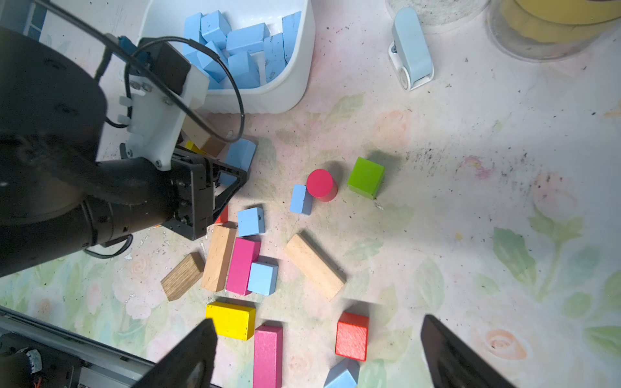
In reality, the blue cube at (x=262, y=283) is 1.3 inches wide.
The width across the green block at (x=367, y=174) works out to 1.2 inches.
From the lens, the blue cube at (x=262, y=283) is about 9.9 inches away.
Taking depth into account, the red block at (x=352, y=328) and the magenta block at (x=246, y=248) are 5.6 inches apart.
